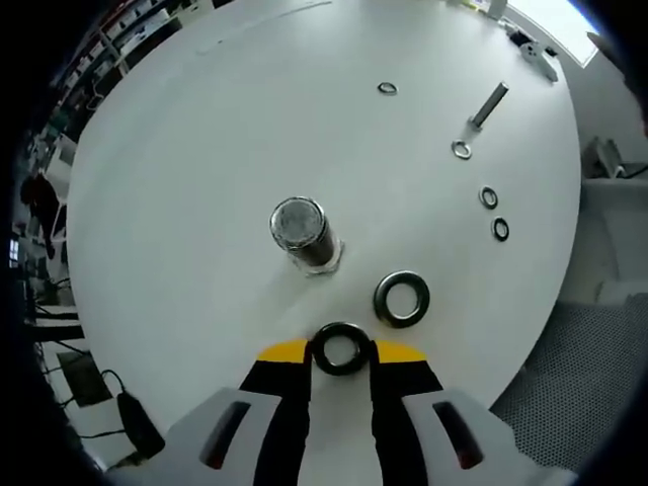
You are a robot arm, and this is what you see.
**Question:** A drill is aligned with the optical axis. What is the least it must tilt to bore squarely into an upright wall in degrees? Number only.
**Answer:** 79

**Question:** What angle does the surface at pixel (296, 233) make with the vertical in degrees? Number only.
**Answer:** 85

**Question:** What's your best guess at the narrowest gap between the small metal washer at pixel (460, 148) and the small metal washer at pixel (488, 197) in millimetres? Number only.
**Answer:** 28

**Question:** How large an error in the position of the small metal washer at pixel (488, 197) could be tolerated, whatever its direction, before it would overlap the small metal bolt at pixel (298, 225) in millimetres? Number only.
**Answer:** 118

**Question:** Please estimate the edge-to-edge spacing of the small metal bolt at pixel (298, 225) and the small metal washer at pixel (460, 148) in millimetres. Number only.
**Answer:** 125

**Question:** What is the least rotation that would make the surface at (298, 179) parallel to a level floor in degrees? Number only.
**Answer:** 0

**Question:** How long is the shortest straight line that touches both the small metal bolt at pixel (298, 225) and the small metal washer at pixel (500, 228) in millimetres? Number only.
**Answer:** 119

